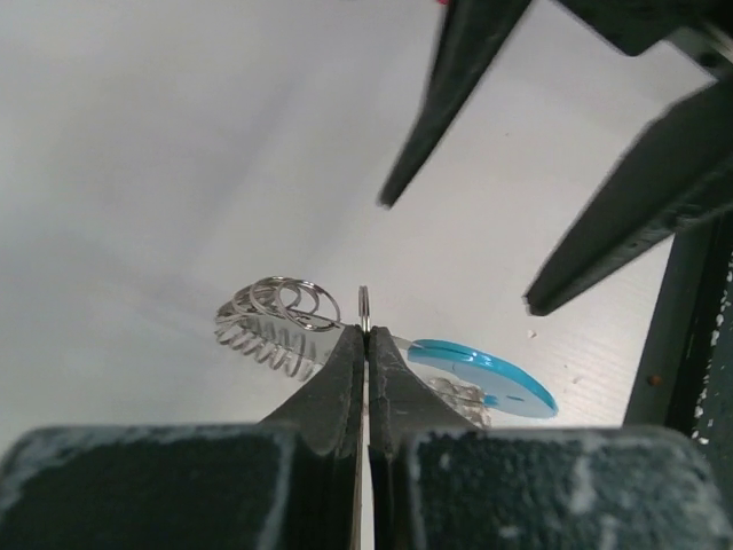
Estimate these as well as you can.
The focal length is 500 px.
Which one's nearer, the point at (316, 279) or the point at (586, 108)? Reply in plain English. Checking the point at (316, 279) against the point at (586, 108), the one with less depth is the point at (316, 279).
Is the point at (381, 374) nearer the camera than the point at (212, 136) is? Yes.
Please compare the point at (427, 397) and the point at (212, 367) and say which is nearer to the camera. Reply in plain English. Of the point at (427, 397) and the point at (212, 367), the one in front from the camera's view is the point at (427, 397).
Checking: how far is the point at (212, 367) from the point at (586, 108) in centimetres? Reply in plain English. Measured point to point, the point at (212, 367) and the point at (586, 108) are 33.7 centimeters apart.
For this image, determine the depth of the point at (717, 270). (in centimetres) Reply in plain English. The z-distance from the camera to the point at (717, 270) is 34.4 centimeters.
Give an estimate of the distance between the point at (212, 136) and the point at (717, 270). (in centimetres) Reply in plain English. Going straight from the point at (212, 136) to the point at (717, 270) covers 37.4 centimeters.
